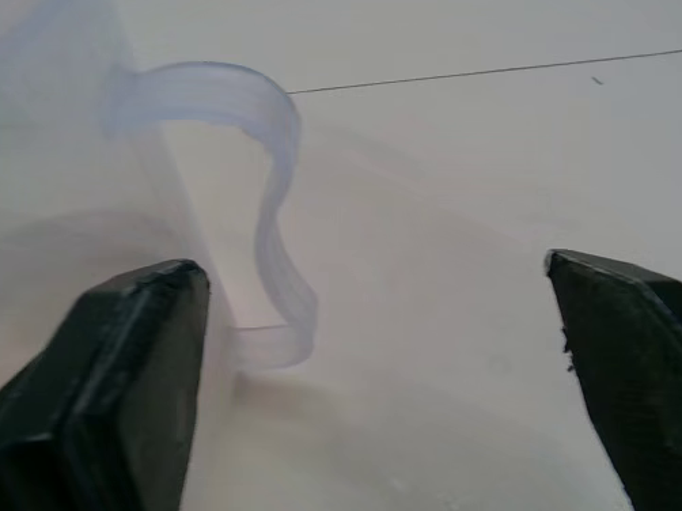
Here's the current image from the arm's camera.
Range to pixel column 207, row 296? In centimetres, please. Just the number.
10
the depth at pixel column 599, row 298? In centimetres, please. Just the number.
8
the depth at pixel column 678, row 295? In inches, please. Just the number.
3
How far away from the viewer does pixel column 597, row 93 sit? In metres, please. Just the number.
0.23
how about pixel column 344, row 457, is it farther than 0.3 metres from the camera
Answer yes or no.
no
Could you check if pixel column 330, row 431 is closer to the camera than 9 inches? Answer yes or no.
yes
